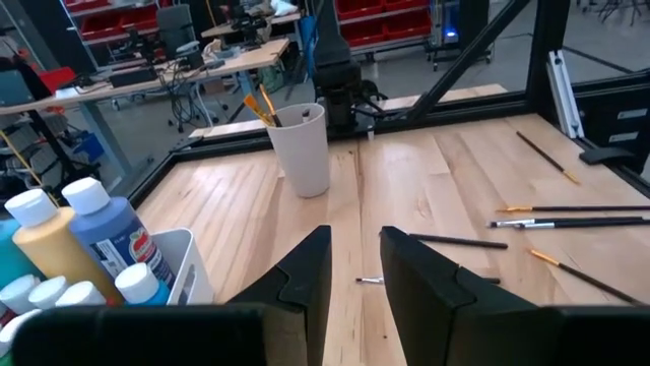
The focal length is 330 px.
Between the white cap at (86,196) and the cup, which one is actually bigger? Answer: the cup
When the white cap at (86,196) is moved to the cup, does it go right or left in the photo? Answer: right
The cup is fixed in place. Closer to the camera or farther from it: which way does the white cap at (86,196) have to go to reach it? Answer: farther
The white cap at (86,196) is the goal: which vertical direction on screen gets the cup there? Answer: down
